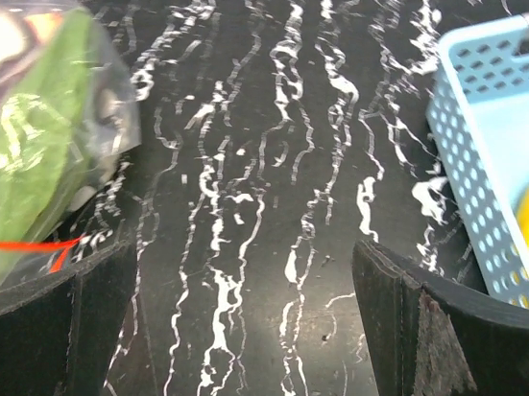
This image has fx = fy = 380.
**Question:** Which direction of camera yaw, right or left, would bring the light-blue perforated plastic basket at pixel (499, 107) closer to the middle of the image?
**Answer:** Right

**Question:** Of left or right, which half of the picture contains the part of the bag at pixel (47, 110)?
**Answer:** Left

**Question:** When the bag at pixel (47, 110) is dragged toward the photo's centre, which side of it leads, right or left?
**Answer:** Right

